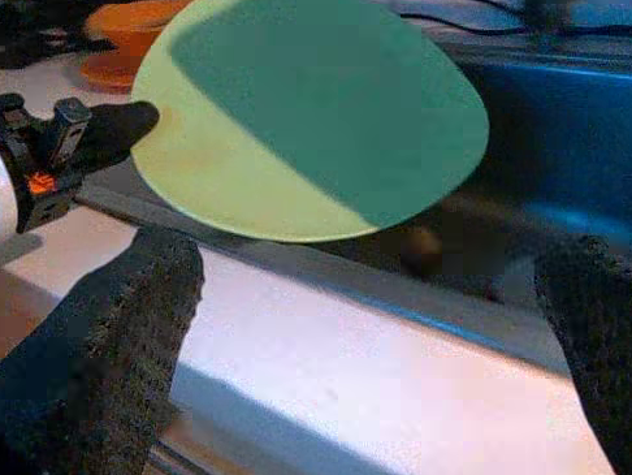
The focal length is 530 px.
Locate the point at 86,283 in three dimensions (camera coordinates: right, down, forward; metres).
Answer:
(-0.034, 0.007, 0.078)

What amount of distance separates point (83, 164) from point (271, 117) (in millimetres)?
116

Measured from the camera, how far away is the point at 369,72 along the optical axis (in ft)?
1.106

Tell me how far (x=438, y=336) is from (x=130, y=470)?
17.5cm

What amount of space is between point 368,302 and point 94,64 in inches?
19.86

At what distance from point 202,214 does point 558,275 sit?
0.667 ft

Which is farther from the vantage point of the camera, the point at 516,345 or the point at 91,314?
the point at 516,345

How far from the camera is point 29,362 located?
0.208 feet

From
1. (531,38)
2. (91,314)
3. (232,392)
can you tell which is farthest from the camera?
(531,38)

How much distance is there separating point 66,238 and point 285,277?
0.502 ft

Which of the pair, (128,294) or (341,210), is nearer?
(128,294)

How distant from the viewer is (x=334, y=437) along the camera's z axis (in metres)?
0.201

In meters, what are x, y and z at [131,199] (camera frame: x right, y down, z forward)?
(-0.127, -0.026, 0.359)

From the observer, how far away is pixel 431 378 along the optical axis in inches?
8.44

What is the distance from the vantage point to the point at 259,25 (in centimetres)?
35.3

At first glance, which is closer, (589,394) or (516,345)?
(589,394)

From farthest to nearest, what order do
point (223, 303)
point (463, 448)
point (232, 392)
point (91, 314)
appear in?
point (223, 303) > point (232, 392) > point (463, 448) > point (91, 314)

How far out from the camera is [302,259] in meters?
0.287

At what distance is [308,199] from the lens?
0.281m

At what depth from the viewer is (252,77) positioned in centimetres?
33.7

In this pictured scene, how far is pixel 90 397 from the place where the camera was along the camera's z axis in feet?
0.208

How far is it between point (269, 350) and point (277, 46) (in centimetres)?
21.3

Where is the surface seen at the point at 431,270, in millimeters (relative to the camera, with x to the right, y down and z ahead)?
(113, 32, 511)
